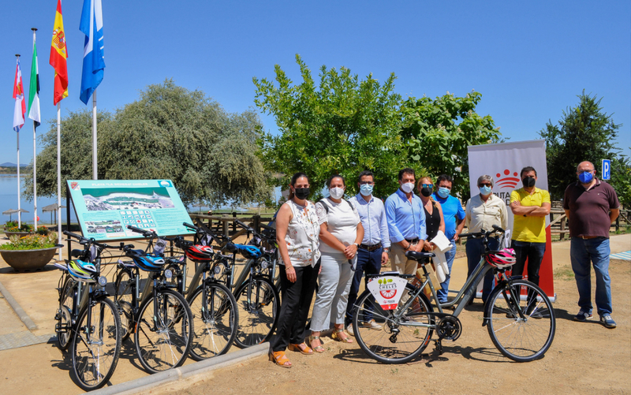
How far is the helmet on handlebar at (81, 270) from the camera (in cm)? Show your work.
Edges: (67, 270), (96, 270)
Physical size ≈ 26.1 cm
Apparent size = 96 − 67 = 29 px
Focal length ≈ 450 px
Depth = focal length × physical size ÷ apparent size = 450 × 26.1 ÷ 29 = 405.0 cm
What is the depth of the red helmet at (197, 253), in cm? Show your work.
Edges: (185, 252), (213, 252)
Physical size ≈ 28.5 cm
Apparent size = 213 − 185 = 28 px
Depth = focal length × physical size ÷ apparent size = 450 × 28.5 ÷ 28 = 458.0 cm
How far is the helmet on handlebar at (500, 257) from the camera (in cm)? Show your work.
Edges: (485, 259), (515, 253)
Physical size ≈ 31.8 cm
Apparent size = √((515 − 485)² + (259 − 253)²) = 31 px
Depth = focal length × physical size ÷ apparent size = 450 × 31.8 ÷ 31 = 461.6 cm
